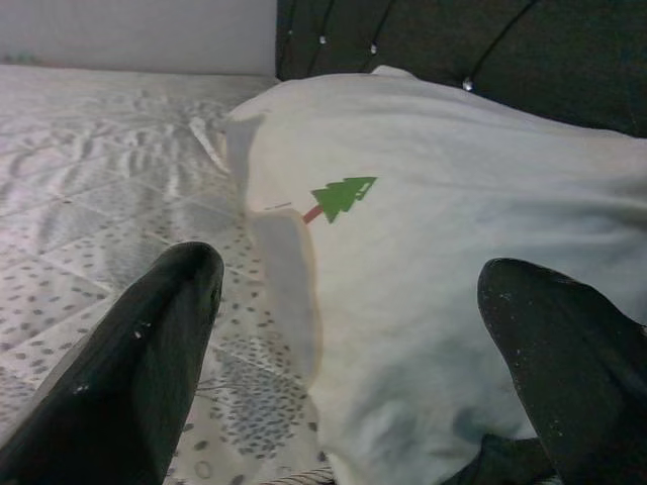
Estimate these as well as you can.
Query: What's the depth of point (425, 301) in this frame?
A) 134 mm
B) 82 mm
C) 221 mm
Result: C)
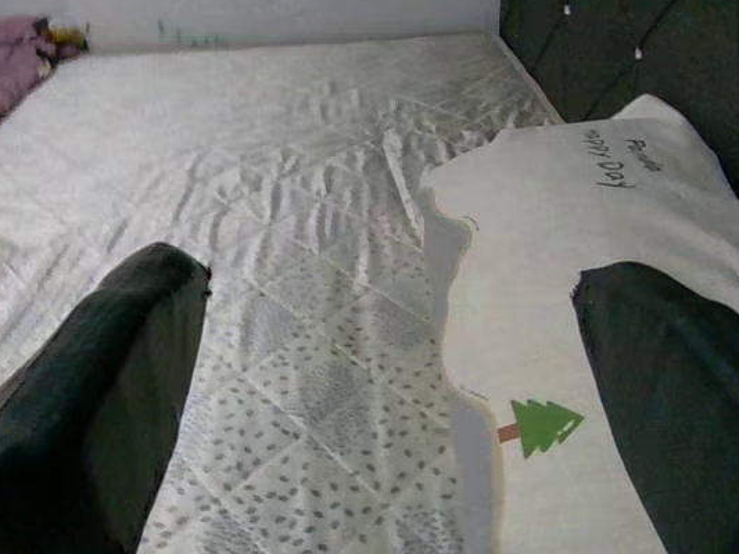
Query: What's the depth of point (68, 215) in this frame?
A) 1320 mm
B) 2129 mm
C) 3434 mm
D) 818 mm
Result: D)
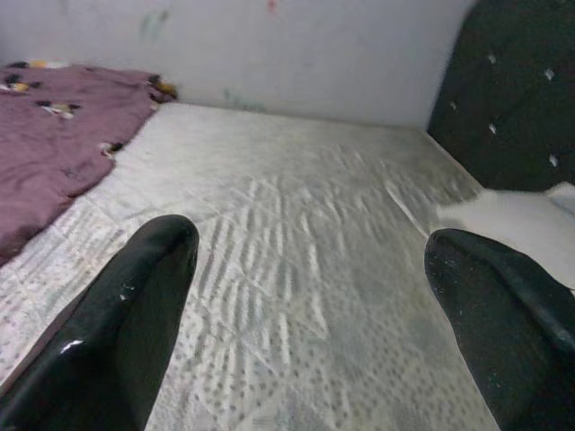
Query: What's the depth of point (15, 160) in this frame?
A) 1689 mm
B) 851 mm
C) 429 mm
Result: B)
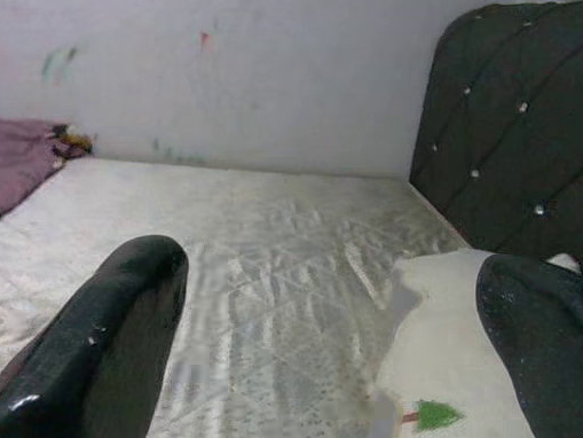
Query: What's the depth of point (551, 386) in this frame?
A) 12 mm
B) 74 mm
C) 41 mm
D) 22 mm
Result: B)
